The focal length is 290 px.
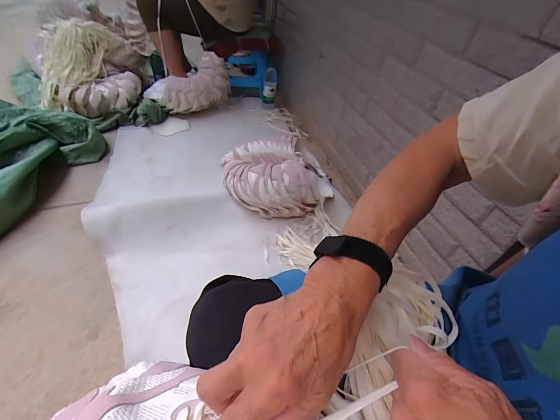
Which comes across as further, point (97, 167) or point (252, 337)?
point (97, 167)

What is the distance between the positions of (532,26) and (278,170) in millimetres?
626

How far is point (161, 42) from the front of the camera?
135.8cm

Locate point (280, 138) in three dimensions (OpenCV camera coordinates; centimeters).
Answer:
(0.2, -26.7, 107.7)

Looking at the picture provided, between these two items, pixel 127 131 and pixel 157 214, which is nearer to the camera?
pixel 157 214

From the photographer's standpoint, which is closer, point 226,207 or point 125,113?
point 226,207

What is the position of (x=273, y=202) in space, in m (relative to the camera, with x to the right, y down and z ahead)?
(-0.021, -0.024, 0.901)

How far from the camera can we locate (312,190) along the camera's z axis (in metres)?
0.91

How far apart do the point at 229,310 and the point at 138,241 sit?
697 mm

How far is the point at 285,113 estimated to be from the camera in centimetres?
157.6

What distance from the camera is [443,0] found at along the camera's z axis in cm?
66.1

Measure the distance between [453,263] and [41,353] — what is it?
98.5 cm

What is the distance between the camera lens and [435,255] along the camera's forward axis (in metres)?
0.74

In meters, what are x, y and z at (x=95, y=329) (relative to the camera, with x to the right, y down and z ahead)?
(-0.451, 0.290, 0.705)

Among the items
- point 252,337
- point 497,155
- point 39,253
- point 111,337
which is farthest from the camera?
point 39,253

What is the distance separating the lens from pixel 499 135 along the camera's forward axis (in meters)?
0.23

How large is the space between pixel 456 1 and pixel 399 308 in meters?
0.75

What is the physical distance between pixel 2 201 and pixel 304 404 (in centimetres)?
106.2

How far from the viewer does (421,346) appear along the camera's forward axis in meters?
0.21

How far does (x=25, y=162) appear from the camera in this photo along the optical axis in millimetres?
972

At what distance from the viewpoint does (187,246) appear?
0.89 meters

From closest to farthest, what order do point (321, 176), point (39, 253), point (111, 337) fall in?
point (111, 337)
point (39, 253)
point (321, 176)

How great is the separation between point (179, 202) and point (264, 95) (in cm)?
96.2
